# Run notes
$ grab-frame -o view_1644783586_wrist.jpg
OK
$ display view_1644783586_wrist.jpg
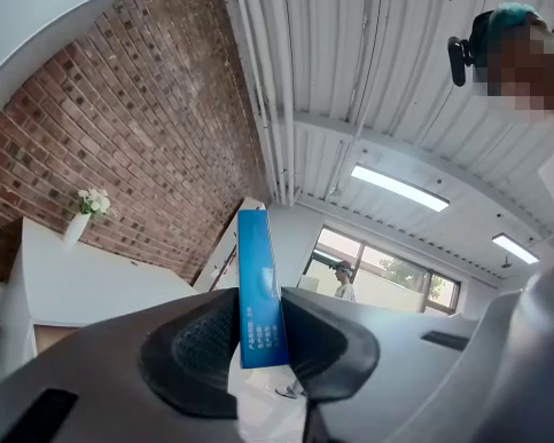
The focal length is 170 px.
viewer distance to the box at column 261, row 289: 0.10 metres
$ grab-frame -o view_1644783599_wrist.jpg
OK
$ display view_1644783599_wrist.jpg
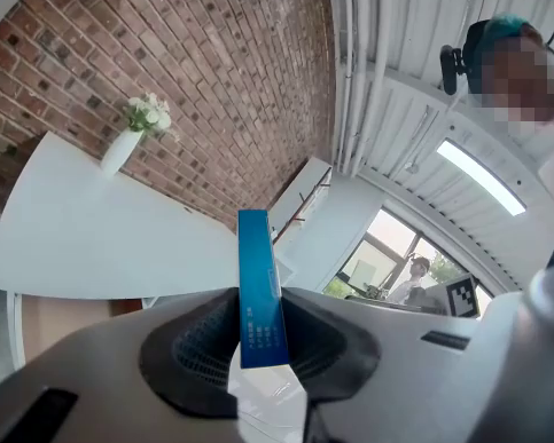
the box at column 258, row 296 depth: 0.10 metres
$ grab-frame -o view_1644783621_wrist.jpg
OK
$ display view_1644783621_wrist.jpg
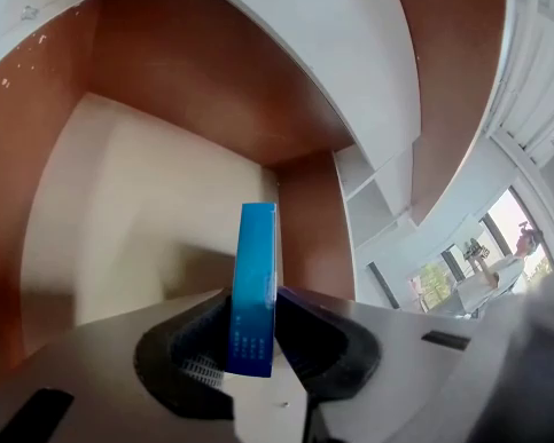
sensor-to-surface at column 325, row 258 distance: 0.20 metres
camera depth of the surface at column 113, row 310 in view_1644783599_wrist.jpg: 0.30 metres
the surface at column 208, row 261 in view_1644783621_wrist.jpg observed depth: 0.15 metres
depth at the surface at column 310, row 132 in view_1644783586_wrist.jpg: 2.02 metres
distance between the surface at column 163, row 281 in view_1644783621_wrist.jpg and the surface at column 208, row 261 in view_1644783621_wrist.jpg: 0.04 metres
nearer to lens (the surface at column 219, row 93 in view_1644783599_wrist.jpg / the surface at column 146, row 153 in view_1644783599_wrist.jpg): The surface at column 146, row 153 in view_1644783599_wrist.jpg
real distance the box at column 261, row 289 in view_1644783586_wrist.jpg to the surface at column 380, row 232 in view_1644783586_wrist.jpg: 3.51 metres
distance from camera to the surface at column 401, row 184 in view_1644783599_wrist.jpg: 2.63 metres
